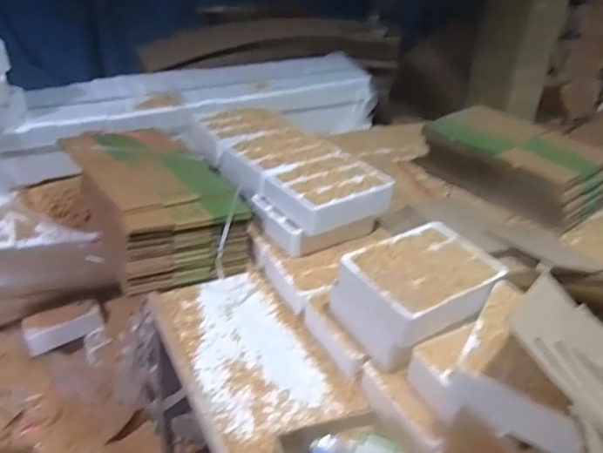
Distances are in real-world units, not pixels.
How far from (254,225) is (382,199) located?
11.87 inches

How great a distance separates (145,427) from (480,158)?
1281 mm

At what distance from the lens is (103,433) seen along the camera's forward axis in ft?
5.29

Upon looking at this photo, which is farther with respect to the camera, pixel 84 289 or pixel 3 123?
pixel 84 289

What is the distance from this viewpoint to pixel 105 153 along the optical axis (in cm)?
125.2

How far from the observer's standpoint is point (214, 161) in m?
1.33

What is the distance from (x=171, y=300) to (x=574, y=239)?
0.98 metres

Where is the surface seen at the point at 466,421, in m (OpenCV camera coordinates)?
(0.124, 0.147, 0.392)

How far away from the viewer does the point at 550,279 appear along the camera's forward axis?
2.549 ft

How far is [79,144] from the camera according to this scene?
49.99 inches

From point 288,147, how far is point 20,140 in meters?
0.75

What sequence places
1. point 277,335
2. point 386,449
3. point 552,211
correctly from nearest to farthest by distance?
1. point 386,449
2. point 277,335
3. point 552,211

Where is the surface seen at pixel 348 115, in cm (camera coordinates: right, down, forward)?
(16.6, -39.6, 185.3)

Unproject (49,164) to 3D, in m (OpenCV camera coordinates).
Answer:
(-0.738, -0.182, 1.523)

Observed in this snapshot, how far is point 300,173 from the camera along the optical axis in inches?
46.48

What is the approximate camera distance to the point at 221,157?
4.340 ft

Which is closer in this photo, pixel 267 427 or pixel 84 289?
pixel 267 427

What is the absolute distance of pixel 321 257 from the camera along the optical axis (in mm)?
1156

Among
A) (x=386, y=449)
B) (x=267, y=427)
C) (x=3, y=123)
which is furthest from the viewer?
(x=3, y=123)

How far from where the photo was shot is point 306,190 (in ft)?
3.69

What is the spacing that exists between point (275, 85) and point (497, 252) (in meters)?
0.94

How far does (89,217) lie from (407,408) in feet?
3.55

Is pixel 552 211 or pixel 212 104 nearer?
pixel 552 211
